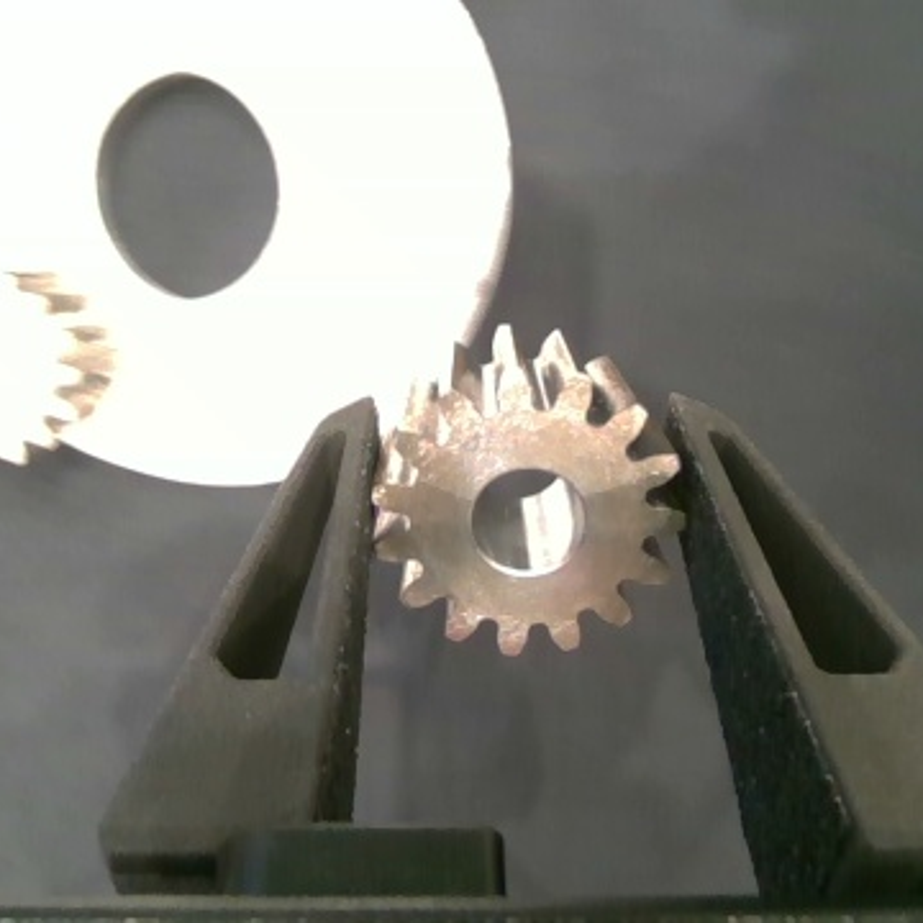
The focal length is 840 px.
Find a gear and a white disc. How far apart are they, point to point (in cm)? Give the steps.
Gear: at (529, 560), depth ≈ 11.4 cm
White disc: at (360, 75), depth ≈ 18.0 cm
Offset across the image ≈ 10.2 cm
Depth offset = 18.0 − 11.4 = 6.6 cm
Total distance = √(offset across the image² + depth offset²) = √(10.2² + 6.6²) = 12.1 cm
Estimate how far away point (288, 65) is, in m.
0.18
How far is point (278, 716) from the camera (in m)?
0.07
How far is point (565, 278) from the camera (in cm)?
19.2
